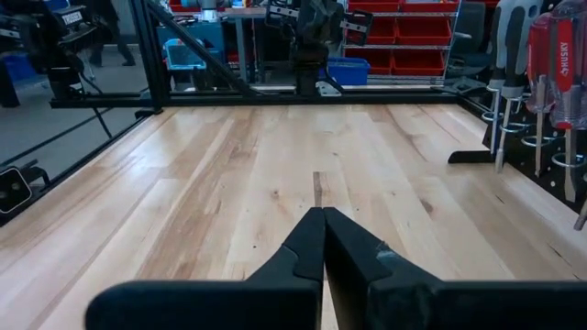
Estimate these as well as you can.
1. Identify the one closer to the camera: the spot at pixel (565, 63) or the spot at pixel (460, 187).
Closer: the spot at pixel (565, 63)
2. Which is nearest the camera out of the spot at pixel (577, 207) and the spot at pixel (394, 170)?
Going with the spot at pixel (577, 207).
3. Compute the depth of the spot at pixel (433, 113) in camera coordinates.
65.4 centimetres.
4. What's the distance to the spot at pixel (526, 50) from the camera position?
Roughly 30.4 centimetres.
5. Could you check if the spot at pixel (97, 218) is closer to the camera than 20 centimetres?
No.
